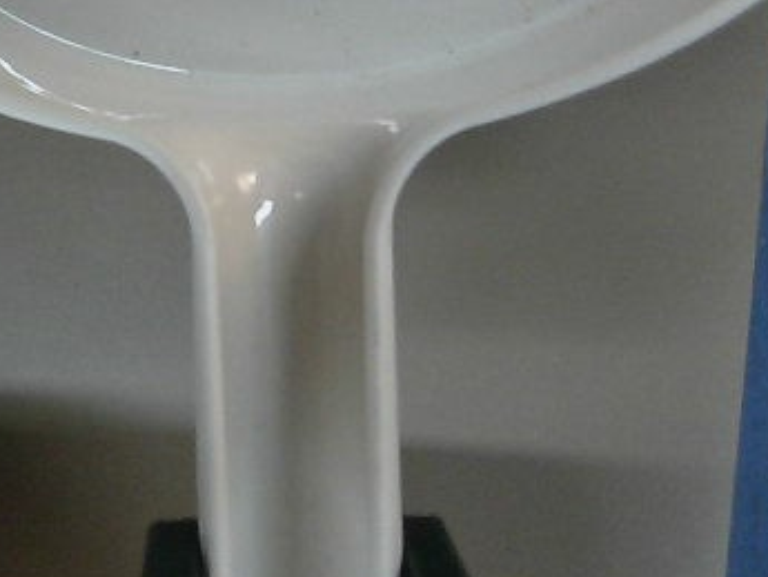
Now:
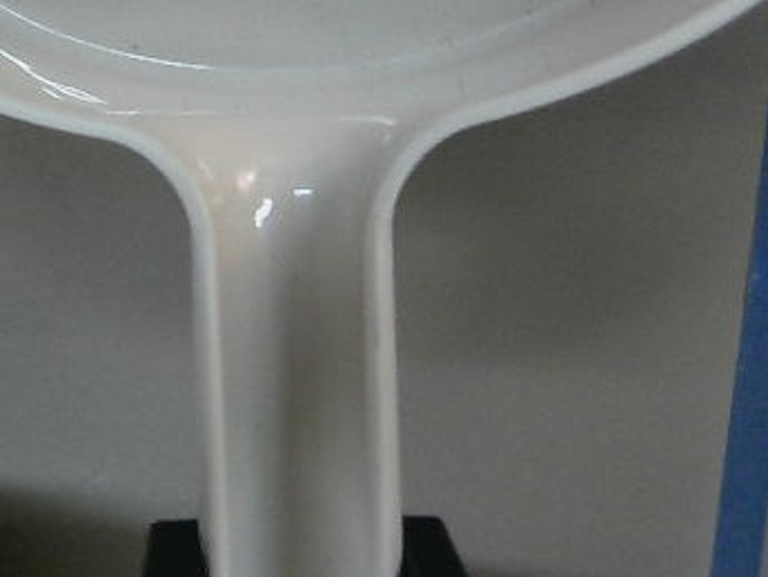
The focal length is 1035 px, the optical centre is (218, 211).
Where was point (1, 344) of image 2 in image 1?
[31, 250]
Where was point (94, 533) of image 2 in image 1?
[129, 435]
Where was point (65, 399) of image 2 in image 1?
[96, 303]
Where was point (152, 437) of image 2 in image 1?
[183, 337]
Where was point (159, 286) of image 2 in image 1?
hidden
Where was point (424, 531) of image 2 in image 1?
on the gripper
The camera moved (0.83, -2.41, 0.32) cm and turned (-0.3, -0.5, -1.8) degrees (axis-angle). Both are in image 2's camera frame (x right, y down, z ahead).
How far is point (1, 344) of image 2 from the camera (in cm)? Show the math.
Match in image 1: (31, 250)
Lens distortion: small
Without the rotation = (31, 250) rotated by (0.3, 0.5, 1.8) degrees = (39, 239)
Shift in y = 239 − 344 = -105 px
Pixels from centre = 239 − 211 = 28 px
Depth = (focal length × move down − pixels from centre × move ahead) ÷ shift = (1035 × (-2.41) − 28 × 0.32) ÷ (-105) = (-2494.35 − 8.96) ÷ (-105) = -2503.31 ÷ (-105) = 23.8 cm
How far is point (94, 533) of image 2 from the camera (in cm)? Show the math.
Match in image 1: (129, 435)
Lens distortion: small
Without the rotation = (129, 435) rotated by (0.3, 0.5, 1.8) degrees = (131, 426)
Shift in y = 426 − 533 = -107 px
Pixels from centre = 426 − 211 = 215 px
Depth = (focal length × move down − pixels from centre × move ahead) ÷ shift = (1035 × (-2.41) − 215 × 0.32) ÷ (-107) = (-2494.35 − 68.8) ÷ (-107) = -2563.15 ÷ (-107) = 24.0 cm
